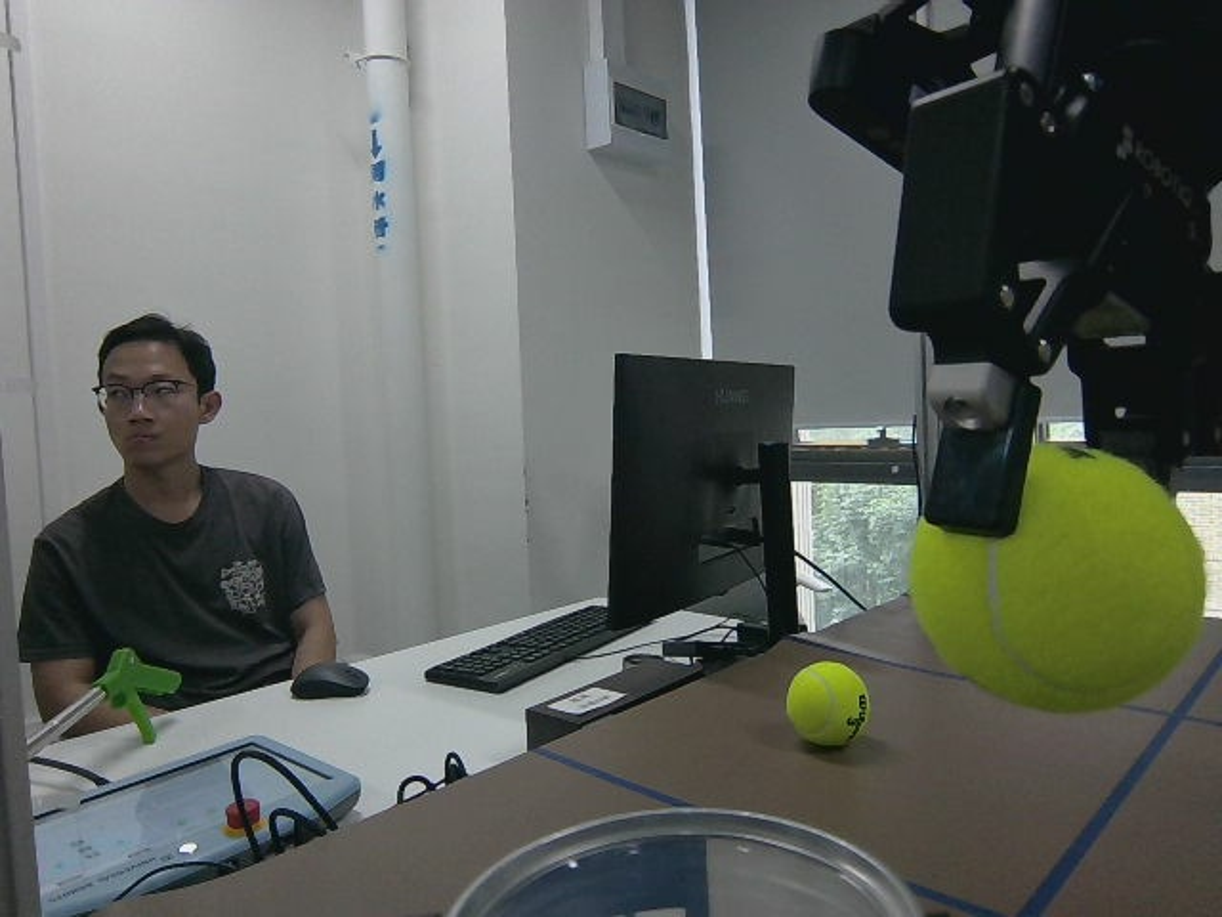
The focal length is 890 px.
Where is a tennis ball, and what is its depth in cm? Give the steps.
Location: (1072, 612)
Opposite edges: (947, 662), (1178, 512)
Size in the image = √((1178 − 947)² + (662 − 512)²) = 275 px
Actual size ≈ 7.0 cm
Distance from the camera = focal length × actual size / size in the image = 890 × 7.0 / 275 = 22.7 cm
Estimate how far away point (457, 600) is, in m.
2.539
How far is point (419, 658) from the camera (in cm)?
140.3
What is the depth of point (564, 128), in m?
2.489
